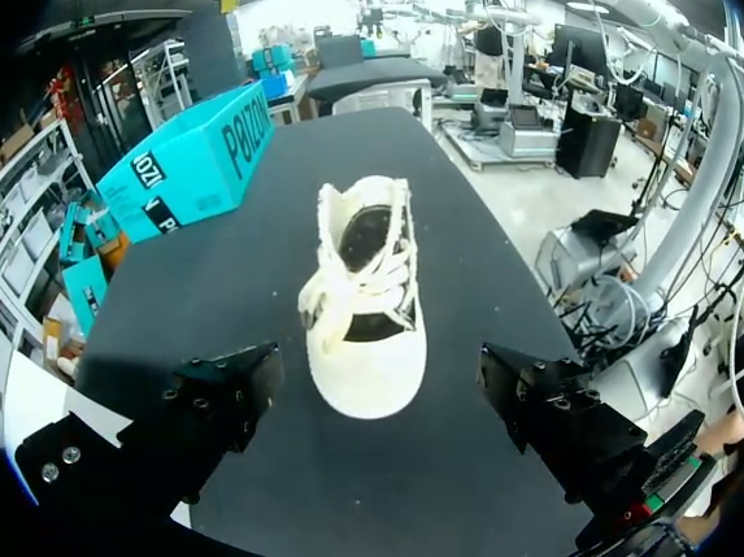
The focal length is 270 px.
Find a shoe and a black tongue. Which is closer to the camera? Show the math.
Shoe: at (361, 313), depth ≈ 18.7 cm
Black tongue: at (364, 238), depth ≈ 23.2 cm
Comparison: 18.7 < 23.2
Answer: shoe
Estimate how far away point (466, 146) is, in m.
1.942
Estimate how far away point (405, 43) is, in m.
3.828
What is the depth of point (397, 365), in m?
0.180
